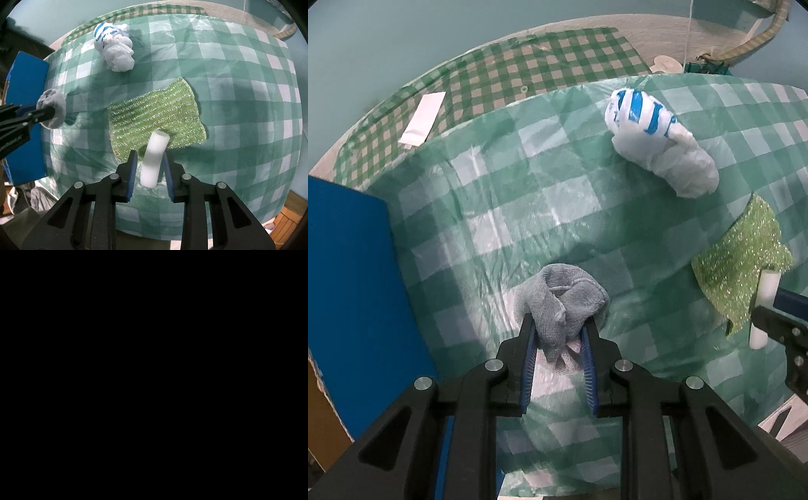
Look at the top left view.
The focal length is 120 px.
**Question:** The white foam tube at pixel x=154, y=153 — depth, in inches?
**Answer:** 5 in

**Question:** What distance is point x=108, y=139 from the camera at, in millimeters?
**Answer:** 153 mm

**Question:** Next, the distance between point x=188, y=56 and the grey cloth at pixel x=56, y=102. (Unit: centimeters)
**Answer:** 19 cm

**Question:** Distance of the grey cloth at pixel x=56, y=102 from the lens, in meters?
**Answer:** 0.13 m

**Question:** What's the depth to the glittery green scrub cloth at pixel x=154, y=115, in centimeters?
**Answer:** 13 cm

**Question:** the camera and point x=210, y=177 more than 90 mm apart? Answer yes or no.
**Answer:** Yes

